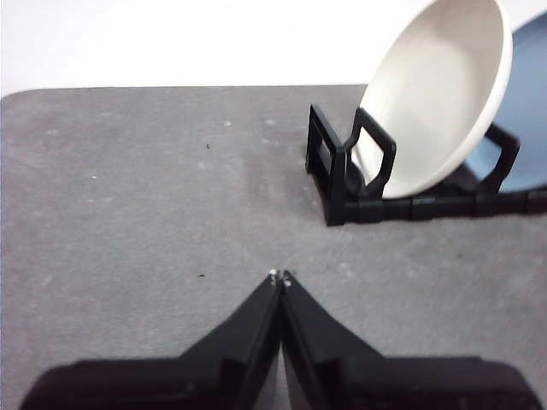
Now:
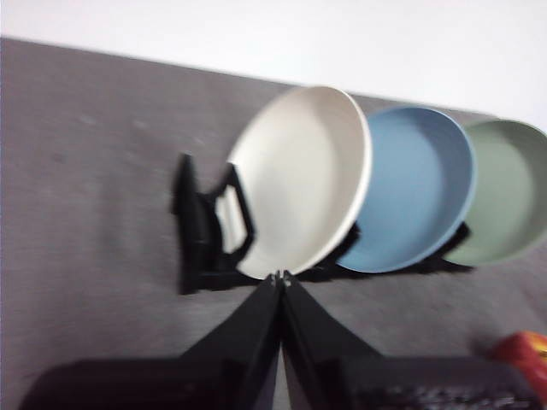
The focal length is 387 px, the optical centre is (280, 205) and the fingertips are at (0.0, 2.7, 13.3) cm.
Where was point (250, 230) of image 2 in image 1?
[387, 145]
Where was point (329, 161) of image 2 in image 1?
[465, 67]
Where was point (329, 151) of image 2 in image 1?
[462, 61]
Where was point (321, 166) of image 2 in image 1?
[457, 76]
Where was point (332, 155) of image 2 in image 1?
[465, 62]
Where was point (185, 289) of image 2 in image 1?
[331, 222]
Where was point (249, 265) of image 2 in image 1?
[393, 192]
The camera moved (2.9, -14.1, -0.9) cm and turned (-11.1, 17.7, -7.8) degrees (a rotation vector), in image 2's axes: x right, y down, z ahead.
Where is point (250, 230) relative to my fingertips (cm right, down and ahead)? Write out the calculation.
In image 1: (387, 145)
Lens distortion: small
Corrected for the turn = (387, 145) rotated by (11.1, -17.7, 7.8) degrees = (279, 76)
Parallax in y = 76 - 230 = -154 px
Pixels from centre = 76 - 205 = -129 px
Depth = (focal length * move down - pixels from centre * move ahead) / parallax = (387 * (-14.1) - (-129) * (-0.9)) / (-154) = (-5456.7 - 116.1) / (-154) = -5572.8 / (-154) = 36.2 cm
Right of the camera = (x - centre x) * depth / focal length = (250 - 280) * 36.2 / 387 = -2.8 cm
Down from the camera = (y - centre y) * depth / focal length = (230 - 205) * 36.2 / 387 = 2.3 cm
From the fingertips = (right, down, depth) - fingertips = (-2.8, 2.3, 36.2) - (0.0, 2.7, 13.3) = (-2.8, -0.4, 22.9) cm
Would the fingertips close on that exact spot? no
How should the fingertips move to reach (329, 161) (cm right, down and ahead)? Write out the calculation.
In image 1: (465, 67)
Lens distortion: small
Corrected for the turn = (465, 67) rotated by (11.1, -17.7, 7.8) degrees = (363, 13)
Parallax in y = 13 - 161 = -148 px
Pixels from centre = 13 - 205 = -192 px
Depth = (focal length * move down - pixels from centre * move ahead) / parallax = (387 * (-14.1) - (-192) * (-0.9)) / (-148) = (-5456.7 - 172.8) / (-148) = -5629.5 / (-148) = 38.0 cm
Right of the camera = (x - centre x) * depth / focal length = (329 - 280) * 38.0 / 387 = 4.8 cm
Down from the camera = (y - centre y) * depth / focal length = (161 - 205) * 38.0 / 387 = -4.3 cm
From the fingertips = (right, down, depth) - fingertips = (4.8, -4.3, 38.0) - (0.0, 2.7, 13.3) = (4.8, -7.0, 24.7) cm
Would the fingertips close on that exact spot? no
